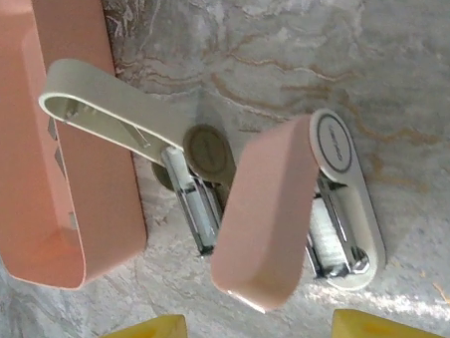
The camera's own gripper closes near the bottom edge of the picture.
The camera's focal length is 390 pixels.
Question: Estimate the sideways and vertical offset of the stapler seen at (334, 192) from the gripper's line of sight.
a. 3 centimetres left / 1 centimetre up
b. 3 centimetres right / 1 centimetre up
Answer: b

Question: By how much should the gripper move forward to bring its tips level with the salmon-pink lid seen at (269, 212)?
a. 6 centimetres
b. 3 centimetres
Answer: b

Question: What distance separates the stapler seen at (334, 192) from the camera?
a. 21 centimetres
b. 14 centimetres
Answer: b

